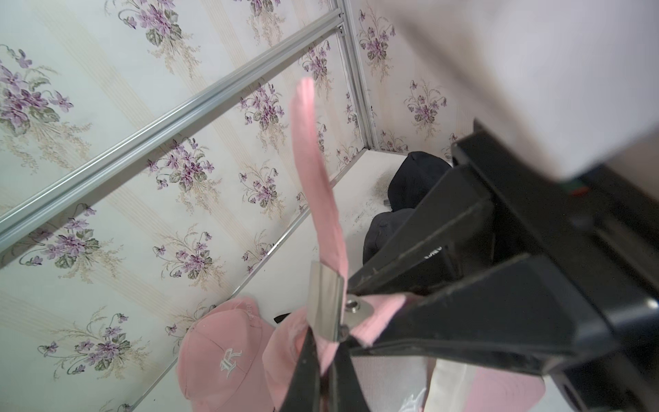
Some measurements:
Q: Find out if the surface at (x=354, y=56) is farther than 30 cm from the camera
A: yes
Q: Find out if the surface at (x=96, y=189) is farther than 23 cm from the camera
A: yes
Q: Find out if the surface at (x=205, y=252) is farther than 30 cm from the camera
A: yes
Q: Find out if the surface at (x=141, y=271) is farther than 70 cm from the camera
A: no
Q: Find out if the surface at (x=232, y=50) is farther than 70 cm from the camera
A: no
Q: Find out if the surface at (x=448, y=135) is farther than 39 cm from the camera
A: yes
